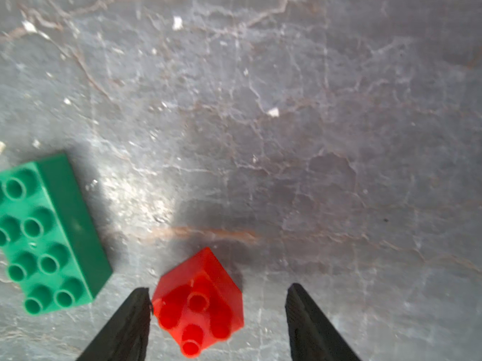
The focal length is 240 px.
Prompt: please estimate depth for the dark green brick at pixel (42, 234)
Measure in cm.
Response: 9.8

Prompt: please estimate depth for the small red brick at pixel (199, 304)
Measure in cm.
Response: 10.2

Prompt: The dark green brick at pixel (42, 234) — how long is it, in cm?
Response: 6.1

